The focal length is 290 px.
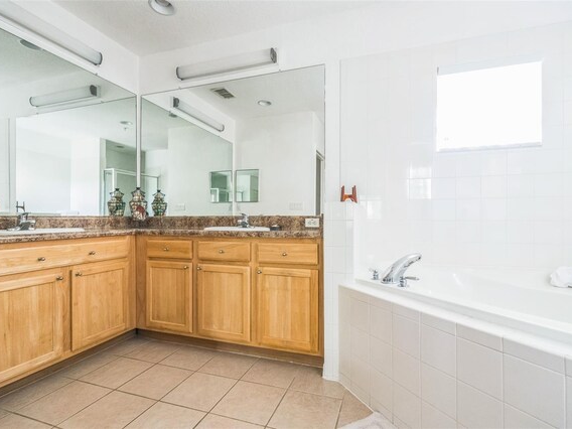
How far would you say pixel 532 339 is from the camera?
87cm

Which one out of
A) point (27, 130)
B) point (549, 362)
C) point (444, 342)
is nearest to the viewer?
point (549, 362)

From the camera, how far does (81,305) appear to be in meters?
1.92

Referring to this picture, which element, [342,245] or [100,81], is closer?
[342,245]

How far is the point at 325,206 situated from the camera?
1.82 meters

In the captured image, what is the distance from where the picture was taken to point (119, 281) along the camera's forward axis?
7.32 ft

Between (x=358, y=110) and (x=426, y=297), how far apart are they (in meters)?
1.46

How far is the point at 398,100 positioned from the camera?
2068mm

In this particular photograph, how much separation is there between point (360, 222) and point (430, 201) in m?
0.52

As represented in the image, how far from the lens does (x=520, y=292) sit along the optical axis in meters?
1.64

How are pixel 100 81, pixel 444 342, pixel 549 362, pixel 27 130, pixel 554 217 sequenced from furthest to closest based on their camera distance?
pixel 100 81 > pixel 27 130 > pixel 554 217 > pixel 444 342 > pixel 549 362

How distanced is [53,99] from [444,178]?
2.96m

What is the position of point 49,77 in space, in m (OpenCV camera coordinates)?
(-1.76, -1.03, 2.20)

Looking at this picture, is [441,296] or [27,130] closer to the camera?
[441,296]

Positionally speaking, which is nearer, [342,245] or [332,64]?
[342,245]

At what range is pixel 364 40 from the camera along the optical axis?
2.12 meters

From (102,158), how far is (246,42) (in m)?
1.63

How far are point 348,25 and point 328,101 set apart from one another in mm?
575

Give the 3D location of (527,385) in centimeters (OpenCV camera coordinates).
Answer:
(73, 52, 85)

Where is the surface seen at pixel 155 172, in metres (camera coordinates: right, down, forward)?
(-1.27, -0.41, 2.85)

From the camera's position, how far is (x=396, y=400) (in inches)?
51.8

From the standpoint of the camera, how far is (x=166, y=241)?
2292mm

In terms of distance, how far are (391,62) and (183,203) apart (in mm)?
2138
